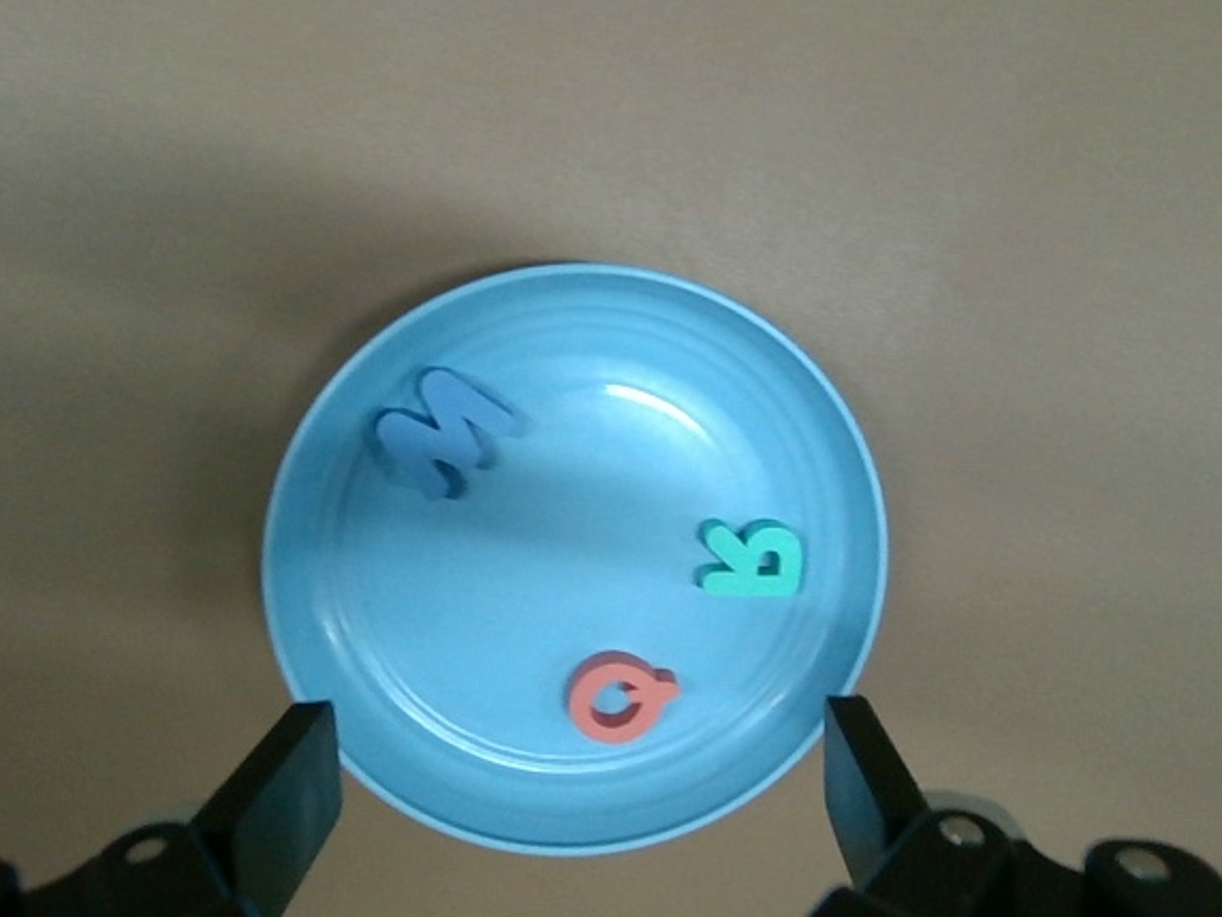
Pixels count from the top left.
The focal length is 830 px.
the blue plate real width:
0.196 metres
